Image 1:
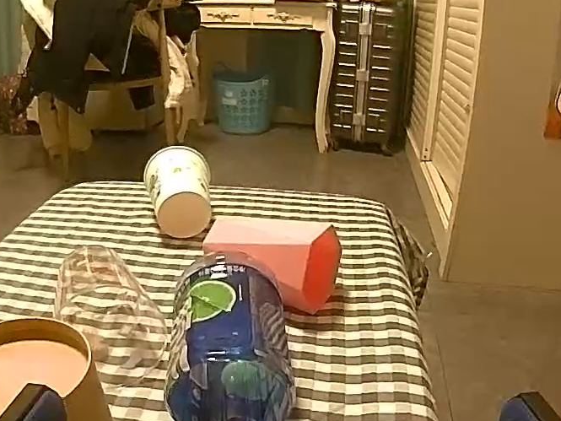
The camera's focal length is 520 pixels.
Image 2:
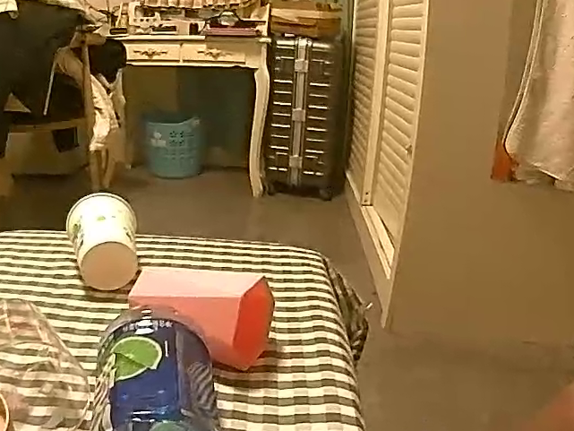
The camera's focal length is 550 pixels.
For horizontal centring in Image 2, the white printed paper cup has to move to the right.
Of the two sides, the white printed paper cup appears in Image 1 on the left.
